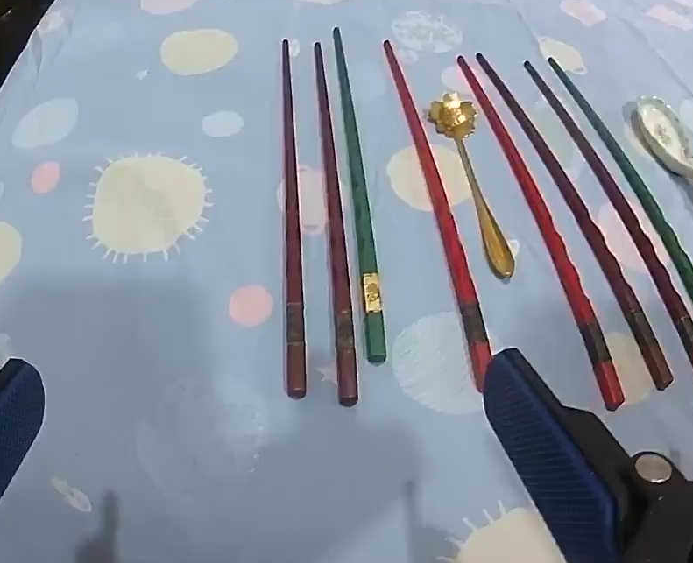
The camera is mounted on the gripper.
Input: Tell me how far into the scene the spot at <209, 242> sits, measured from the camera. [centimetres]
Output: 24.5 centimetres.
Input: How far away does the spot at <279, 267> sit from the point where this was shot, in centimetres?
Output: 24.1 centimetres.
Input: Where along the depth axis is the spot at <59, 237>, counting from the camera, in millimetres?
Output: 242 millimetres.
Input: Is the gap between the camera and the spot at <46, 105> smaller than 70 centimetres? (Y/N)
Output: Y.
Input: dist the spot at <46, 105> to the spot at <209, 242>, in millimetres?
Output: 166 millimetres.
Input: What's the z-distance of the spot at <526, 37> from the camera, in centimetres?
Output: 35.1 centimetres.
